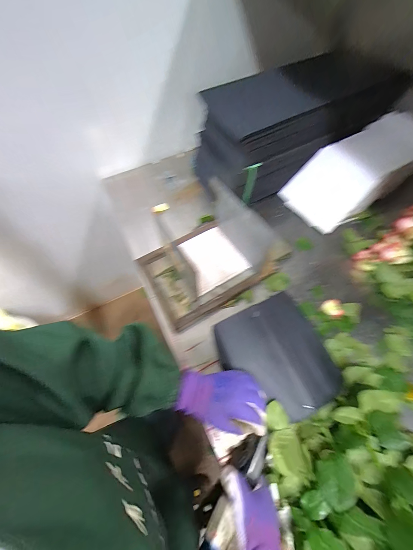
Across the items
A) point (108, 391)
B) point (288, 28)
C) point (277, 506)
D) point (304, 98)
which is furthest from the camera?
point (288, 28)

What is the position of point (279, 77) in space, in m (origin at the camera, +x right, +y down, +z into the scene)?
(0.201, -0.544, 0.670)

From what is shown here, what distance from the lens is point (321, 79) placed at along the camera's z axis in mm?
734

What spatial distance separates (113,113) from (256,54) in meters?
0.604

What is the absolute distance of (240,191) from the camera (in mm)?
666

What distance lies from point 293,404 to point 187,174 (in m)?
0.707

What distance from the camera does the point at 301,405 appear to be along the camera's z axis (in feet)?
1.337

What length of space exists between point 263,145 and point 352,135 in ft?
1.013

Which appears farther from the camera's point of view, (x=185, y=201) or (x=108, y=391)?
(x=185, y=201)

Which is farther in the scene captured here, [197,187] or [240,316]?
[197,187]

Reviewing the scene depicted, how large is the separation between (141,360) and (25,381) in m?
0.134

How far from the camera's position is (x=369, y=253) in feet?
1.948

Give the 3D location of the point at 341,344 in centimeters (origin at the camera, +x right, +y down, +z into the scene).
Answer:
(28.2, 14.7, 51.2)

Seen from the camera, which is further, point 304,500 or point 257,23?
point 257,23

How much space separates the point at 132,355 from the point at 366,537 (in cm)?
38.8

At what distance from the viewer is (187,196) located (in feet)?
2.530

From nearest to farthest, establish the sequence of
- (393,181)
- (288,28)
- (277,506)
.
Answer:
(277,506) < (393,181) < (288,28)

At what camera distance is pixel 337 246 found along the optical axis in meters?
0.648

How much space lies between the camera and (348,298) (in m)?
0.586

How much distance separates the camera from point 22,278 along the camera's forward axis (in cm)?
100.1

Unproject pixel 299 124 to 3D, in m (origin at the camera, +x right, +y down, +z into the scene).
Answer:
(0.223, -0.361, 0.586)

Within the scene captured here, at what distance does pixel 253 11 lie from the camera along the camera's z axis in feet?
2.515

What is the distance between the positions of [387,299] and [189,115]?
805 millimetres
